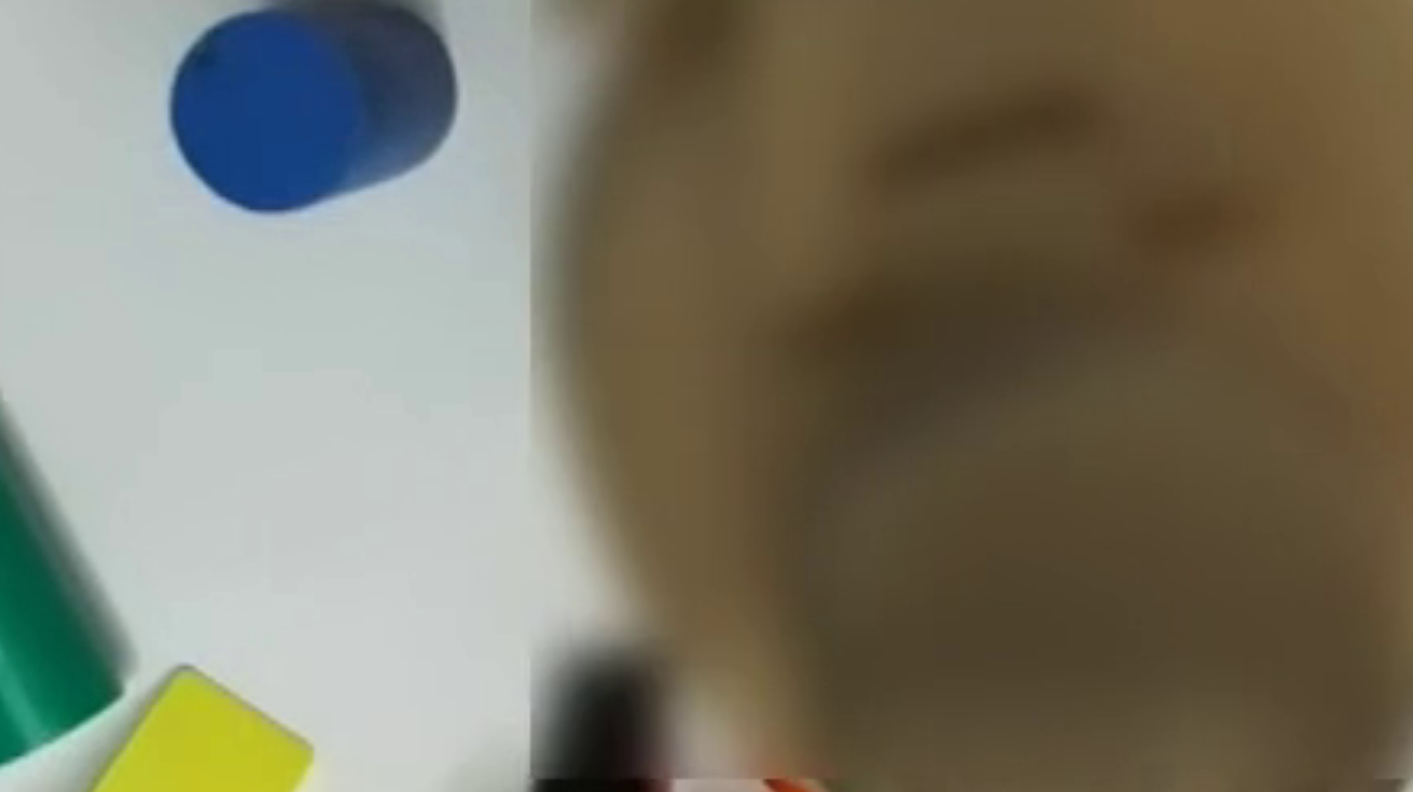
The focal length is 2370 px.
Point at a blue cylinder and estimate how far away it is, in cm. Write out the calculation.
Location: (312, 85)
Endpoints: (298, 4), (328, 199)
Span in the image = √((328 − 298)² + (199 − 4)²) = 197 px
Actual span ≈ 2.8 cm
Depth = focal length × actual span / span in the image = 2370 × 2.8 / 197 = 33.7 cm
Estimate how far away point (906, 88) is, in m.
0.16
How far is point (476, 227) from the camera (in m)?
0.41
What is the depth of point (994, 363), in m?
0.14
